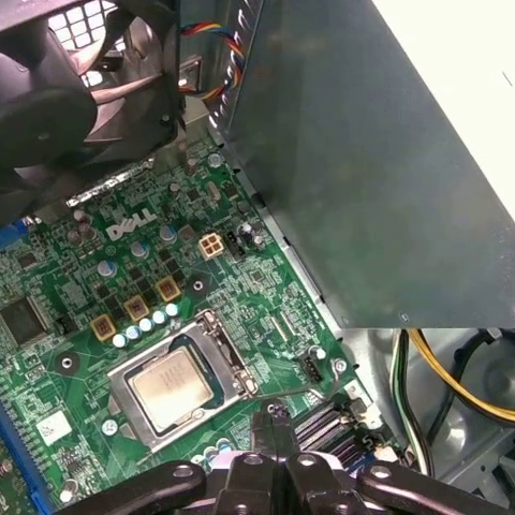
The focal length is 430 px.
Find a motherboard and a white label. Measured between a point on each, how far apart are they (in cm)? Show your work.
Motherboard: pixel (119, 340), depth: about 20.8 cm
White label: pixel (55, 426), depth: about 20.4 cm
Difference across the image: about 5.1 cm
Depth difference = 20.8 - 20.4 = 0.4 cm
Total distance = sqrt(difference across the image^2 + depth difference^2) = sqrt(5.1^2 + 0.4^2) = 5.1 cm
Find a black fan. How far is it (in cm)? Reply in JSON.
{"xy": [9, 134], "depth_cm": 12.0}
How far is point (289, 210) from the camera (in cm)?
22.3
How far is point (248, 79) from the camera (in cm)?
18.4
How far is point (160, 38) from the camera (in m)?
0.126
